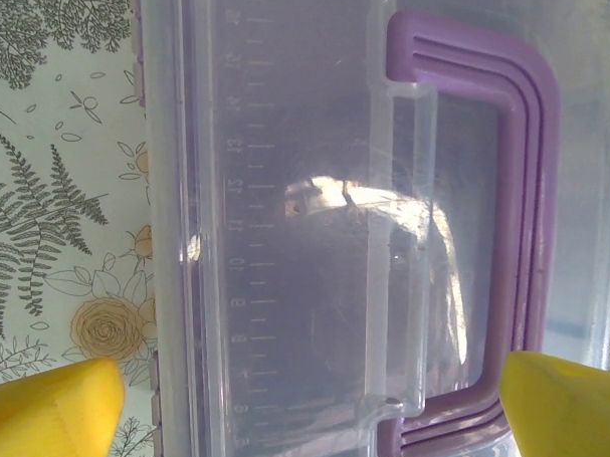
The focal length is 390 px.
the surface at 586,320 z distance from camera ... 10.3 in.
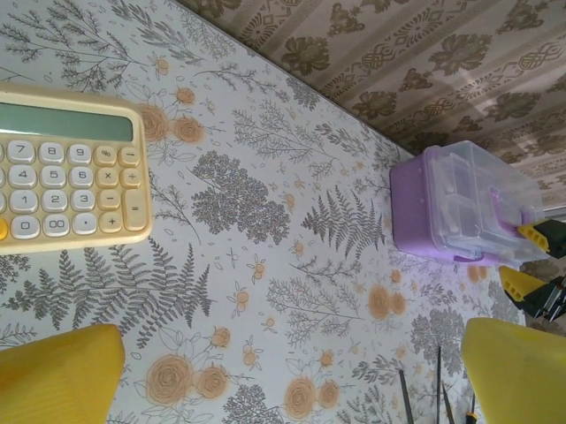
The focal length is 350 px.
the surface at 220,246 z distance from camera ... 13.8 in.
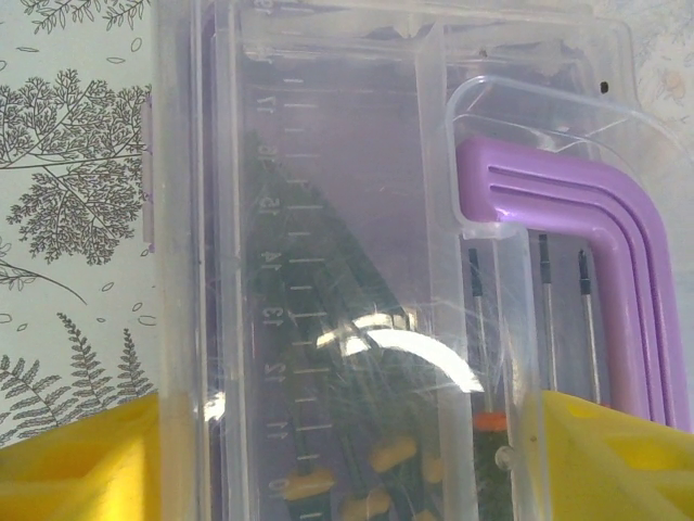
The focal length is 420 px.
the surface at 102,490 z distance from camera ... 2.4 in.
